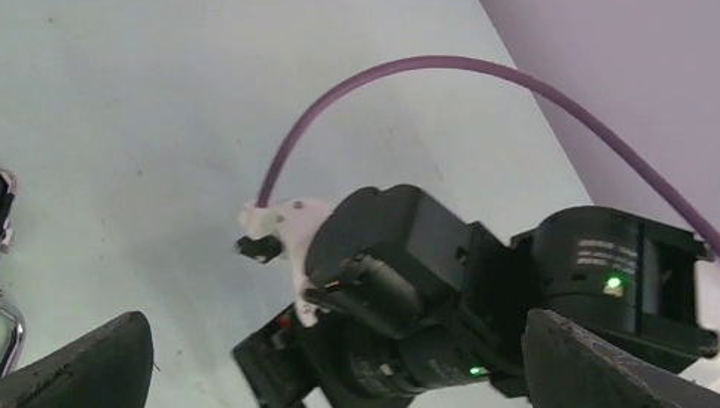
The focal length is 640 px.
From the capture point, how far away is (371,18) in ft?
2.641

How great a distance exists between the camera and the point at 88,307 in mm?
473

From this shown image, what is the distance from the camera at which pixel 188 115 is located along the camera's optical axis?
600 millimetres

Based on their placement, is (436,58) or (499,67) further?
(436,58)

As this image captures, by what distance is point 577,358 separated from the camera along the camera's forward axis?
0.114 meters

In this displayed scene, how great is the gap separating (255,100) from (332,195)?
0.405 ft

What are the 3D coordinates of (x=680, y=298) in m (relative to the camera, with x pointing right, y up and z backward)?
(0.139, -0.041, -0.278)

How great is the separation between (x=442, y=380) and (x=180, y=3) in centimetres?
49.3

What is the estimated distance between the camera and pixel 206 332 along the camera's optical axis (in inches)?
20.19

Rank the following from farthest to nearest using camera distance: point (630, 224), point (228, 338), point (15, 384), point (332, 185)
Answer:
point (332, 185) → point (228, 338) → point (630, 224) → point (15, 384)

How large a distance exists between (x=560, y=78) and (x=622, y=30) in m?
0.109

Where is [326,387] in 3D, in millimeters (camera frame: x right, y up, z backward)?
(-20, -110, -377)

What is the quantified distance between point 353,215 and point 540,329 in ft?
0.582

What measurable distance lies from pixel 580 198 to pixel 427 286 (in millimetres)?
635

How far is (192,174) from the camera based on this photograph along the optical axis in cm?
57.4

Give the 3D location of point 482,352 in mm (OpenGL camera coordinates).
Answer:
(57, -69, -294)

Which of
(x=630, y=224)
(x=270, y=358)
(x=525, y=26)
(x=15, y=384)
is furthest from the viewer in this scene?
(x=525, y=26)

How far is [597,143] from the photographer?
0.892 metres

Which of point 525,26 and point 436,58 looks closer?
point 436,58

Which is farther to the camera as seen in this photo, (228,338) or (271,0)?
(271,0)

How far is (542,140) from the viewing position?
881 millimetres

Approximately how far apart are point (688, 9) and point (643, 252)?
0.624 m

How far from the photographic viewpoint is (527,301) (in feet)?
0.974
